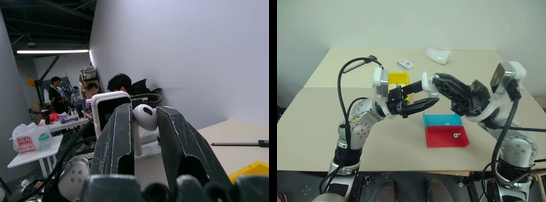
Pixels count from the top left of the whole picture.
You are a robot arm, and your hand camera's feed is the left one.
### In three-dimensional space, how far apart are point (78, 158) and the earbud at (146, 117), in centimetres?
19.4 centimeters

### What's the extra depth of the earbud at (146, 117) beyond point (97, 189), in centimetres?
5.0 centimeters

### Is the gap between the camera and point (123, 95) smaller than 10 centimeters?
no

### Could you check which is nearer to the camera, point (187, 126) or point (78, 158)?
point (187, 126)

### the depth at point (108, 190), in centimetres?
4.5 centimeters

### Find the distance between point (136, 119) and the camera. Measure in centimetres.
9.7 centimeters

